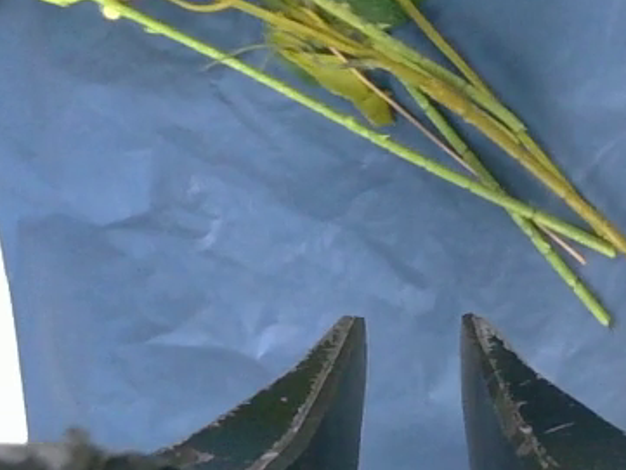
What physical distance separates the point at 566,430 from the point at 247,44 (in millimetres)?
303

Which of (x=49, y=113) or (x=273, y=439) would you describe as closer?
(x=273, y=439)

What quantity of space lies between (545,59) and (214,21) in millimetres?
170

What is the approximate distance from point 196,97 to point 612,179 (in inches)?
8.34

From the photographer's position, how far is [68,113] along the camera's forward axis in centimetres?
40.4

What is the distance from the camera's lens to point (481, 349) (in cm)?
11.4

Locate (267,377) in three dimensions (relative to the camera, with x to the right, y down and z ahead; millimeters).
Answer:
(-22, 74, 356)

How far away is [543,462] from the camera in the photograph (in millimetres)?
68

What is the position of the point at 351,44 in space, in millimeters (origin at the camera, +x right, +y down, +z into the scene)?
(17, -84, 303)

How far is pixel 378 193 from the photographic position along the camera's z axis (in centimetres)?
32.3

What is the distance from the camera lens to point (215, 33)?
0.357m

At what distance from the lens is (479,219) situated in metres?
0.301

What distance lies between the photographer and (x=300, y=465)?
0.236 ft

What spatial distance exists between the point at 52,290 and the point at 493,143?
275mm

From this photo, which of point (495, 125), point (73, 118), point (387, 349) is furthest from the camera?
point (73, 118)

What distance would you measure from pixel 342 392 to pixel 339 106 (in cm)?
24.2

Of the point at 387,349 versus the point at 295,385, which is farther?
the point at 387,349

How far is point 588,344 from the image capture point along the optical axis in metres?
0.281

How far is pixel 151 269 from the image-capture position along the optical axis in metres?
0.386

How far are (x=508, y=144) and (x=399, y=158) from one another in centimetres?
5.8

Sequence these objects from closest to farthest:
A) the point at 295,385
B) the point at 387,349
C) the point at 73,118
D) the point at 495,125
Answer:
the point at 295,385
the point at 495,125
the point at 387,349
the point at 73,118

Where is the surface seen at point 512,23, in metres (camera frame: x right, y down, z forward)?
(0.087, -0.092, 0.288)
